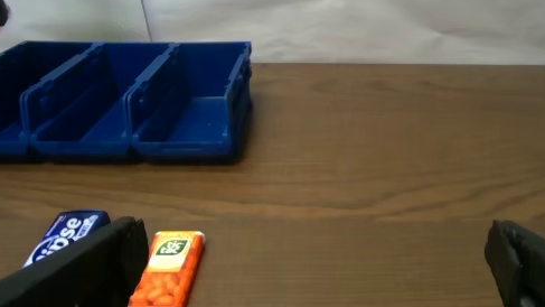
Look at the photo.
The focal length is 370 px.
(1) my fingertips and the blue pack at pixel (65,233): how far apart? [cm] A rough figure will do. Answer in JSON.
Solution: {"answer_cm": 27}
(2) Along the line the hand is pointing, how far ahead of the fingertips does the orange box at pixel (171,262) lie? [cm] A rough figure will do. Answer in JSON.
Solution: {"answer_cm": 10}
(3) Point the gripper at the orange box at pixel (171,262): going by the camera picture, up or down? Answer in JSON.
Solution: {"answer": "down"}
(4) How far to the side of the end effector does the tray at pixel (188,146) lie? [cm] A rough figure will do. Answer in JSON. Count left as positive.
Solution: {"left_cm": 14}
(5) Quick one: lateral offset from the jaws to the orange box at pixel (171,262)? [cm] A rough figure will do. Answer in JSON. Count left as positive.
Solution: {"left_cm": 11}
